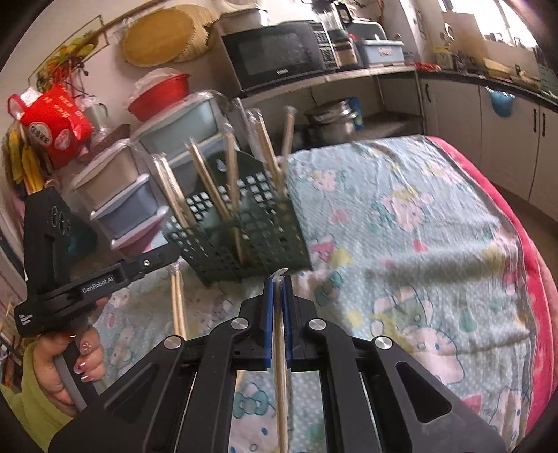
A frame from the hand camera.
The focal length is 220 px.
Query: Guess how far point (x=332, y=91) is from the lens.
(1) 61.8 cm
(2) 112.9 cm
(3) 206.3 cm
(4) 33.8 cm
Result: 2
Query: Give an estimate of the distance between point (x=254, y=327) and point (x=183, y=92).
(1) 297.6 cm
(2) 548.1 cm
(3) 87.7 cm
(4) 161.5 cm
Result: 3
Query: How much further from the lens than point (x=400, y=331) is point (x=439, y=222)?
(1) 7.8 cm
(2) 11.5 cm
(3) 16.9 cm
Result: 1
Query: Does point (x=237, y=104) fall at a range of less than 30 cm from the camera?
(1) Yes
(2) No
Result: 2
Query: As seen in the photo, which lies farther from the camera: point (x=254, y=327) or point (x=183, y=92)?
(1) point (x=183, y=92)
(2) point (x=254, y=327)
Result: 1
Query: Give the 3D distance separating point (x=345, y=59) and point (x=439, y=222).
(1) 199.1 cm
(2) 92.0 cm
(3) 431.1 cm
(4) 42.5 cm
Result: 2
